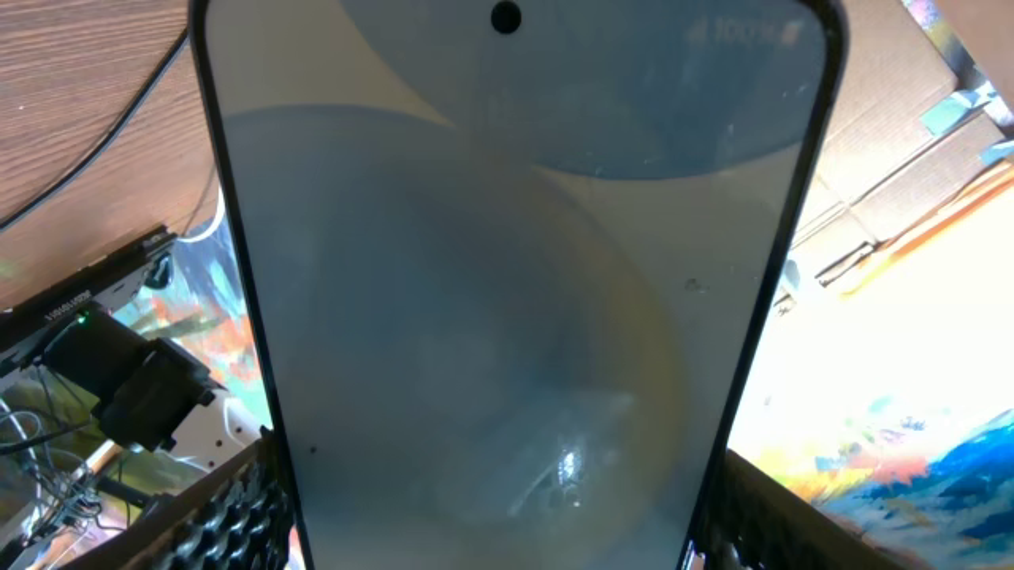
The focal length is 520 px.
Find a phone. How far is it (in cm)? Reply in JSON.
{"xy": [515, 167], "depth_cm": 6.6}
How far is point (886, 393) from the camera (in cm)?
102.9
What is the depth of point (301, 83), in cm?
6.3
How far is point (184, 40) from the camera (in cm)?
36.6
